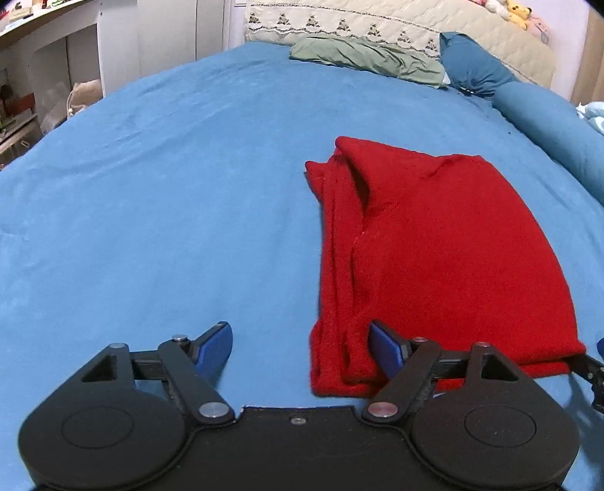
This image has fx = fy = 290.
Find the blue bedsheet and give the pixel.
=> (x=167, y=196)
Is there a green pillow in this image?
=> Yes
Report the depth value at the spot at (x=293, y=93).
=> 19.2 in
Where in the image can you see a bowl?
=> Not found
depth of the blue pillow at (x=473, y=67)
=> 39.1 in
